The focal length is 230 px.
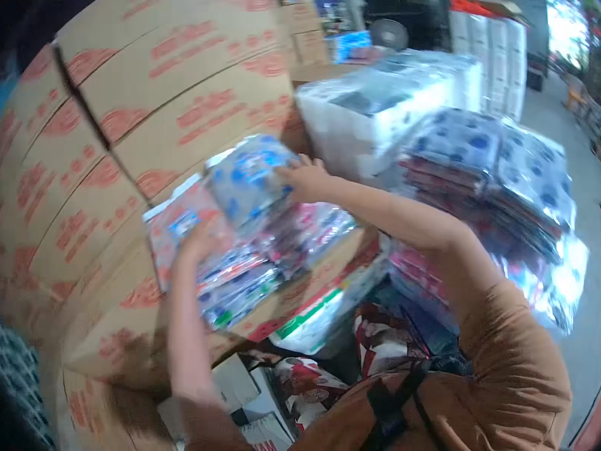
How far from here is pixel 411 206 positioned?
11.50 inches

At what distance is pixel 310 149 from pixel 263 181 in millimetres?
393

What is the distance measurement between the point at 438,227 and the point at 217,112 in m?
0.64

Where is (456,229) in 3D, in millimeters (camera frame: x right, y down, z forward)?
(202, 6, 250)

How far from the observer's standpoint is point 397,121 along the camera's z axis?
50.0 cm

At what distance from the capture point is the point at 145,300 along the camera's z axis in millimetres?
438

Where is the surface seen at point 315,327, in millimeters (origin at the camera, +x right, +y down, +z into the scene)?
(43, 317, 666)

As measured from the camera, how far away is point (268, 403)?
517mm

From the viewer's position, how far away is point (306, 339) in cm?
67.7

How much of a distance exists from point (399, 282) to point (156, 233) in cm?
71.3

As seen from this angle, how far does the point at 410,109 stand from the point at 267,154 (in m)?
0.39

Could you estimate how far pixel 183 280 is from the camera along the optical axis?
327mm

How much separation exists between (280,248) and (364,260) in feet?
0.88

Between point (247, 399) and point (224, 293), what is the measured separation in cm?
40.6

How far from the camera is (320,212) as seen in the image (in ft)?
1.72

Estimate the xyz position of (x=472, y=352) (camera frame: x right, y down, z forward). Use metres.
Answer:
(0.163, 0.125, 0.151)

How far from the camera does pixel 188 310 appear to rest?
1.006 feet

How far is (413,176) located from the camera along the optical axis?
464 mm
